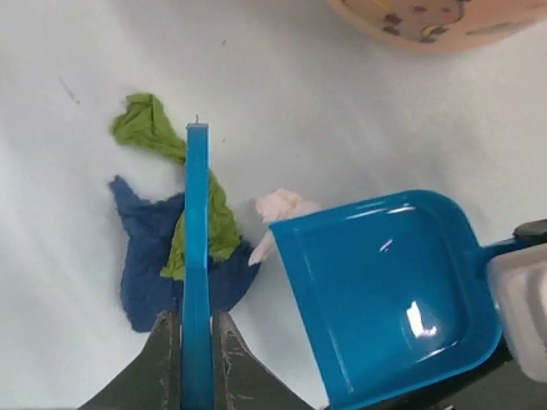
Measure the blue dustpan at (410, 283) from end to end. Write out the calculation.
Physical span: about 13.4 cm
Edges: (303, 320), (518, 247)
Span in pixels = sqrt((518 - 303)^2 + (320 - 247)^2) = 227 px
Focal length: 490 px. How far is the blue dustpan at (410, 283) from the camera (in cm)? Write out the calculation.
Depth = focal length * physical span / span in pixels = 490 * 13.4 / 227 = 28.9 cm
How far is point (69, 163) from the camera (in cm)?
37.6
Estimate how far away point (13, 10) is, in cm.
36.8
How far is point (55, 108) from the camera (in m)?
0.373
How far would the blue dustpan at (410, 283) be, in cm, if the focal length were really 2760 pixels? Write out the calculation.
Depth = focal length * physical span / span in pixels = 2760 * 13.4 / 227 = 162.9 cm
